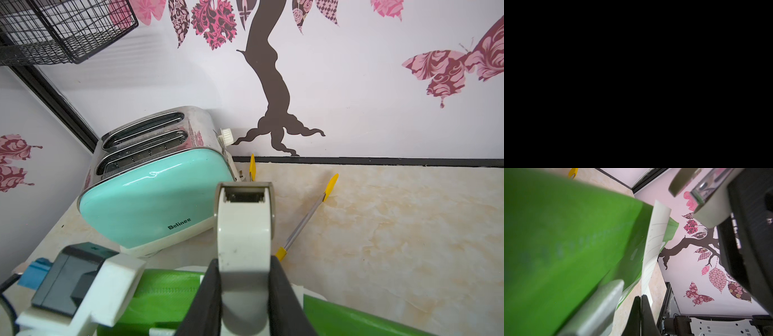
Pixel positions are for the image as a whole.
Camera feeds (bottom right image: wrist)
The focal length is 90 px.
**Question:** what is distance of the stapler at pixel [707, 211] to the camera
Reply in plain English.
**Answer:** The camera is separated from the stapler at pixel [707, 211] by 2.6 in.

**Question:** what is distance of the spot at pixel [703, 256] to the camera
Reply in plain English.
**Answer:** The camera is separated from the spot at pixel [703, 256] by 25.5 in.

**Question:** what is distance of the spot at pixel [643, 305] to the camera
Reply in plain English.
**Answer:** The camera is separated from the spot at pixel [643, 305] by 3.0 in.

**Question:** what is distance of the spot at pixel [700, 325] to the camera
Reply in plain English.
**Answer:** The camera is separated from the spot at pixel [700, 325] by 14.5 in.

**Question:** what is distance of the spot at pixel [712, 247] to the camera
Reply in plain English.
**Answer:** The camera is separated from the spot at pixel [712, 247] by 24.2 in.

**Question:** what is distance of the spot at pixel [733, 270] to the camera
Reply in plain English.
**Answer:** The camera is separated from the spot at pixel [733, 270] by 3.6 in.

